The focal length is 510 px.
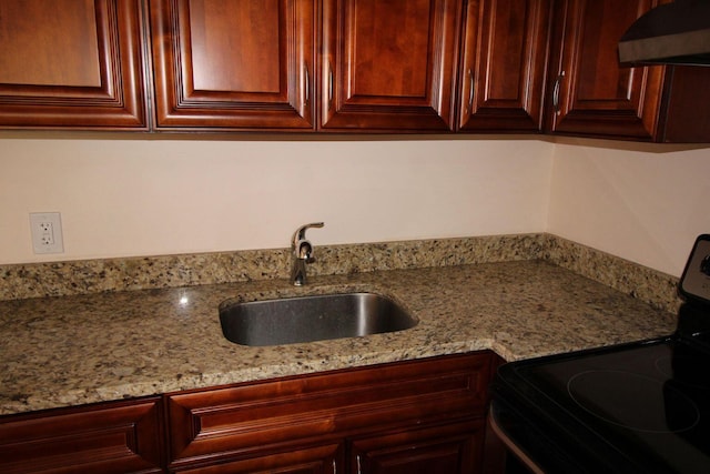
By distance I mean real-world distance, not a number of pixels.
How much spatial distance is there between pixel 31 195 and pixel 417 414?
1.27 metres

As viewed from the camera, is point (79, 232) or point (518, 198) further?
point (518, 198)

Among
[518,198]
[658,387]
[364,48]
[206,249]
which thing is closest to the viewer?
[658,387]

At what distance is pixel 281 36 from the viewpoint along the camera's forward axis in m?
1.30

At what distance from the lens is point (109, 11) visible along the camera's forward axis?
1174 mm

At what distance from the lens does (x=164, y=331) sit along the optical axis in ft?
4.33

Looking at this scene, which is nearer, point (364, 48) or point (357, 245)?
point (364, 48)

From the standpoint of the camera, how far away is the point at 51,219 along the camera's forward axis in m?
1.52

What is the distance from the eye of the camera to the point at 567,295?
164cm

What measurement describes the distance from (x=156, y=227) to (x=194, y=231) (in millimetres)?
116

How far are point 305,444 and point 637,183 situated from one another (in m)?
1.29

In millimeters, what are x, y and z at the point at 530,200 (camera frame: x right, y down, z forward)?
(702, -146, 2023)

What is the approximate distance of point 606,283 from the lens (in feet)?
5.75

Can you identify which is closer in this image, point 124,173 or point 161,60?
point 161,60

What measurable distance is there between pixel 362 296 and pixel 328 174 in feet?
1.43

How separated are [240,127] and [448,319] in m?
0.77

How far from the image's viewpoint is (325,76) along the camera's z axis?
53.2 inches

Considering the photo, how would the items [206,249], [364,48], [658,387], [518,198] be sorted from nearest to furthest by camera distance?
[658,387] → [364,48] → [206,249] → [518,198]

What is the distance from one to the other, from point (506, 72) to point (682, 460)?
3.55 ft

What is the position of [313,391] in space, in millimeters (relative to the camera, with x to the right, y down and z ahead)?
(-100, 371, 1220)

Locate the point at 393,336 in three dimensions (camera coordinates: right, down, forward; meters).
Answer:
(0.10, 0.26, 1.31)

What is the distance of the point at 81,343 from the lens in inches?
48.6

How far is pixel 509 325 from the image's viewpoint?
139 cm
